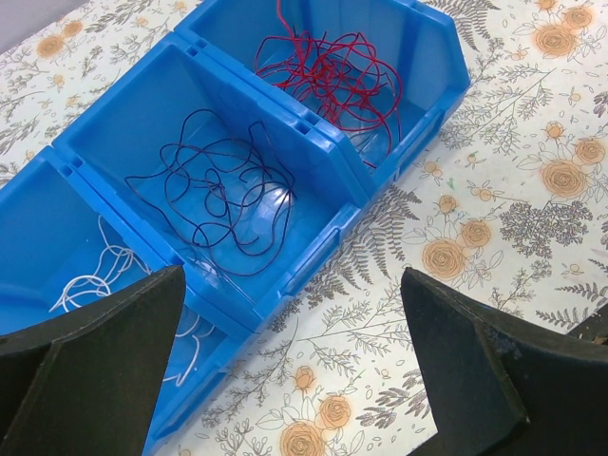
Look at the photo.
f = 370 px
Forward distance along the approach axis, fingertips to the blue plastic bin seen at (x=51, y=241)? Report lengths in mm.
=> 149 millimetres
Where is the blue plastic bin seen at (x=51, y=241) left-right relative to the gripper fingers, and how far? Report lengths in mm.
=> 249 millimetres left
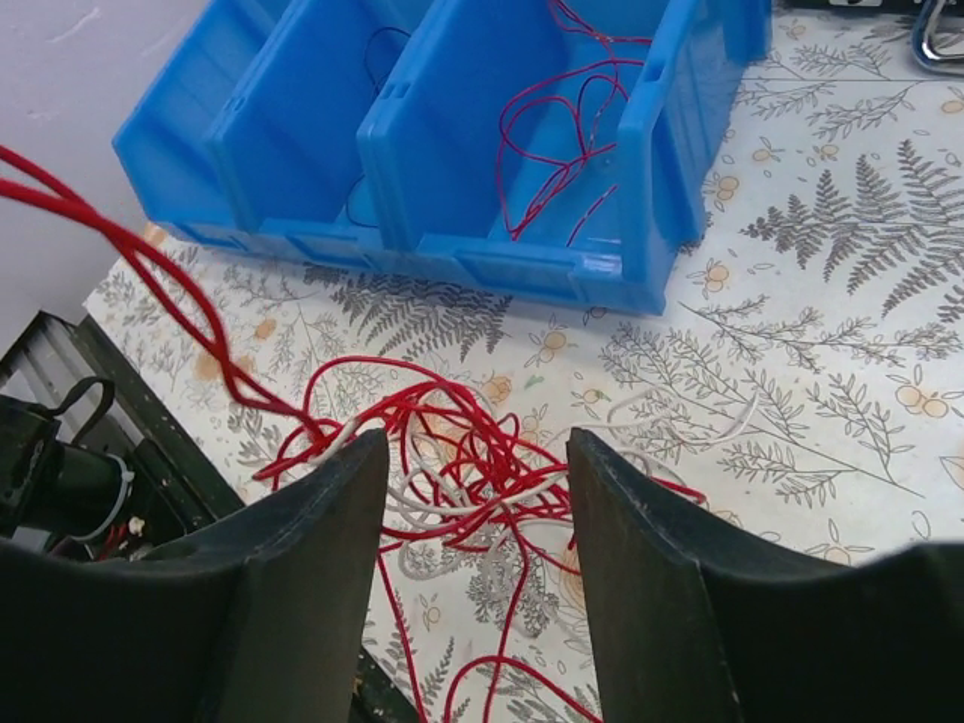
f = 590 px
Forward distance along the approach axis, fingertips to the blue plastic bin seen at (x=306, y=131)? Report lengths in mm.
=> 337 millimetres
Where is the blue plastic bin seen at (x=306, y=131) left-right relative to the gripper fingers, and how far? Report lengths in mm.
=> 132 millimetres left
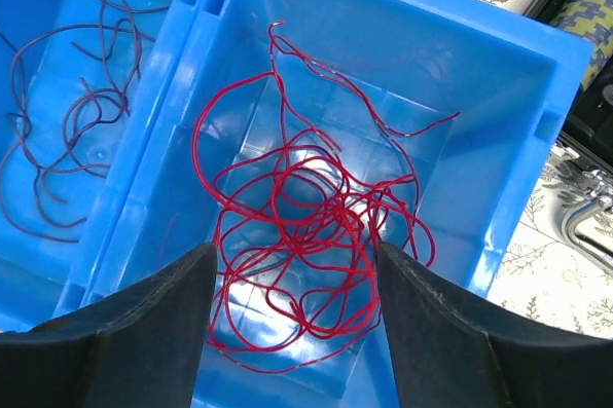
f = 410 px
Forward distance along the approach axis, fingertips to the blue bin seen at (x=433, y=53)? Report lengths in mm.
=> 92 millimetres
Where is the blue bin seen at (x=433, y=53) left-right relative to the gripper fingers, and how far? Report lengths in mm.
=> 64 millimetres right
